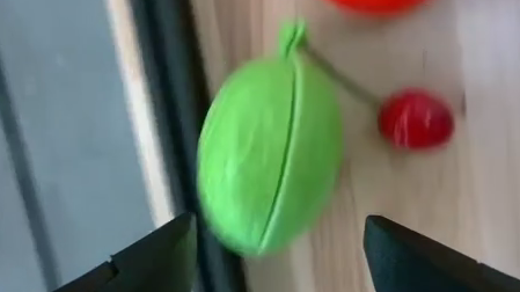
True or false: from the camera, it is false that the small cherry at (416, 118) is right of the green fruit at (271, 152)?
False.
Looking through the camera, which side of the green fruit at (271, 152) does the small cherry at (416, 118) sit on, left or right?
Right.
